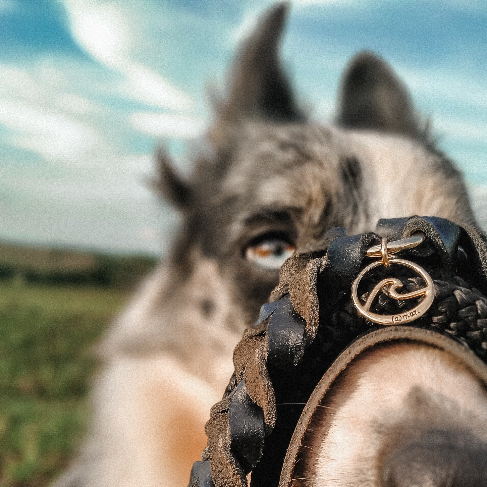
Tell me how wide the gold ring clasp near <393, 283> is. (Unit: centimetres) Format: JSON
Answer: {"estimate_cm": 1.9}
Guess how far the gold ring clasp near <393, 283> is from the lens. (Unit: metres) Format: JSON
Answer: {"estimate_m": 0.175}
